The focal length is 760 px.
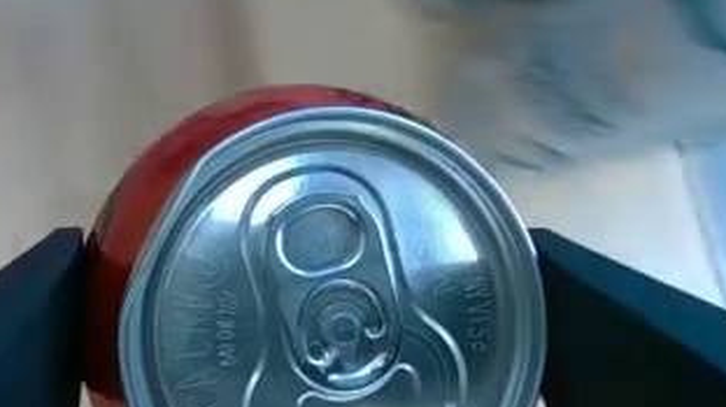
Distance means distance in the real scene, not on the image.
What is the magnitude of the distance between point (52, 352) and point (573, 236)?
284 millimetres

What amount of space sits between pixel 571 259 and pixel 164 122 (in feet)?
0.824

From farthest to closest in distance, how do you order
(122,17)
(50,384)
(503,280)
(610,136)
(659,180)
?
1. (659,180)
2. (122,17)
3. (610,136)
4. (503,280)
5. (50,384)

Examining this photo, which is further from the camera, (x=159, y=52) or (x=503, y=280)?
(x=159, y=52)

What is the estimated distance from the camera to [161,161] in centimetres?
9.2

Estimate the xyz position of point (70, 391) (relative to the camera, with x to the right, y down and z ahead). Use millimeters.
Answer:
(-34, 22, 86)

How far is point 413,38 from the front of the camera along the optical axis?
0.321 m

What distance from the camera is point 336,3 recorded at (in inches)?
12.23

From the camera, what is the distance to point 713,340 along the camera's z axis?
0.257ft

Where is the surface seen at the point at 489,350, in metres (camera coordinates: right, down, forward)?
(0.015, 0.018, 0.098)

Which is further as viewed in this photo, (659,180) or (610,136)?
(659,180)

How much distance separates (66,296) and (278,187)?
2.8 cm

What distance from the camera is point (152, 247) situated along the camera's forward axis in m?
0.086

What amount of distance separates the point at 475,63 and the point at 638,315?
258 mm

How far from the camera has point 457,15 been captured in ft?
1.034

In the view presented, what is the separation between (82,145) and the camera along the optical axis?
0.998ft

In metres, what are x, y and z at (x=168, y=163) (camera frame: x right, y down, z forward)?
(-0.024, -0.005, 0.091)

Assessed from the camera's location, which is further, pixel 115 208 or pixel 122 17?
pixel 122 17

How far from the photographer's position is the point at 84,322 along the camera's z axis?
0.089 meters

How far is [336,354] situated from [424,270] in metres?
0.015

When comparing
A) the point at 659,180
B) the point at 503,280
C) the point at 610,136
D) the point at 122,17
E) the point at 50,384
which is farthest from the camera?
the point at 659,180

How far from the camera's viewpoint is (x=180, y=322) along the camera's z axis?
8.7cm
